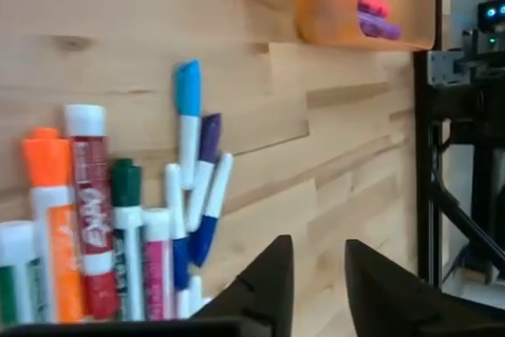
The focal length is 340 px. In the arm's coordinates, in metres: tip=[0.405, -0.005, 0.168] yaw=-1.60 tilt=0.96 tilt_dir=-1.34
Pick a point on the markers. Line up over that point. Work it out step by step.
Markers: at (120, 228)
Spot straight below the gripper: (110, 208)
Gap right in the image ~ 0.004 m
Gap up in the image ~ -0.012 m
Image right, in the arm's axes = (cos(yaw), sin(yaw)) = (cos(-1.60), sin(-1.60)) = (-0.029, -1.000)
Image up, in the arm's axes = (-sin(yaw), cos(yaw)) = (1.000, -0.029)
Move = gap right * image right + gap up * image up = 0.004 * (-0.029, -1.000) + (-0.012) * (1.000, -0.029) = (-0.012, -0.004) m
Target = tip + move = (0.405, -0.005) + (-0.012, -0.004) = (0.393, -0.009) m
Distance to move = sqrt((-0.012)**2 + (-0.004)**2) = 0.013 m
Already lined up (within 0.02 m)? 0.013 < 0.02, so yes
